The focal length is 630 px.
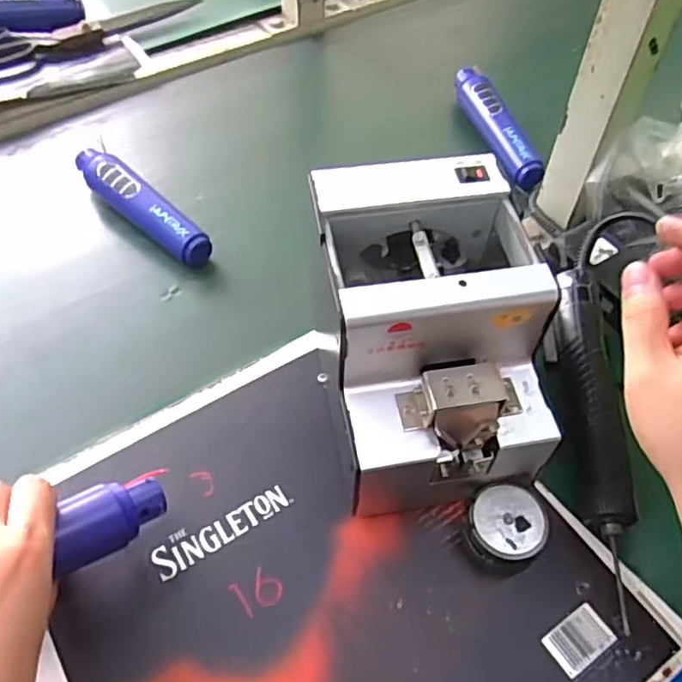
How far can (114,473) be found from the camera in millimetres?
428

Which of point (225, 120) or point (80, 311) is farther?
point (225, 120)

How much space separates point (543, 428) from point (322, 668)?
18.9 cm

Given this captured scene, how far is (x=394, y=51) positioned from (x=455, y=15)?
0.328 ft

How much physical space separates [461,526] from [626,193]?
0.294m

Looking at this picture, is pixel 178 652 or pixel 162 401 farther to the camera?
pixel 162 401

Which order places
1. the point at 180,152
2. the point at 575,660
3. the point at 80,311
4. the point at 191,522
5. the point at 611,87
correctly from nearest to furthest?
the point at 575,660 → the point at 191,522 → the point at 611,87 → the point at 80,311 → the point at 180,152

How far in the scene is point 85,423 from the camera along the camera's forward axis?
1.556ft

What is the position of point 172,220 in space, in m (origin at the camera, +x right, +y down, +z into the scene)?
(-0.145, -0.103, 0.548)

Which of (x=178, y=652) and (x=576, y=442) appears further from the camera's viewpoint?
(x=576, y=442)

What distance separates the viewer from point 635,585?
1.287ft

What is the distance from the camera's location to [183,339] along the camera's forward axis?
52.1 cm

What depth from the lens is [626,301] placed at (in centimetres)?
34.4

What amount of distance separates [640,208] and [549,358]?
14.9cm

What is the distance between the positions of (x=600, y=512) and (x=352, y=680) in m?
0.187

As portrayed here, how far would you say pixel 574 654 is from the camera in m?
0.371

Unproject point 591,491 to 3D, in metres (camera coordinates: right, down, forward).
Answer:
(0.164, 0.099, 0.412)

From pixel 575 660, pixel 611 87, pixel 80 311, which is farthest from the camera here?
pixel 80 311

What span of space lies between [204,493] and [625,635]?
0.276 m

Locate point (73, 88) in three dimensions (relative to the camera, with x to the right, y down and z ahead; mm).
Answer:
(-284, -268, 677)

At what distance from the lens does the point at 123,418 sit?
1.565 ft

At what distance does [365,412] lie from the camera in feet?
1.268

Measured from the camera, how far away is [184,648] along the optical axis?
0.375 meters
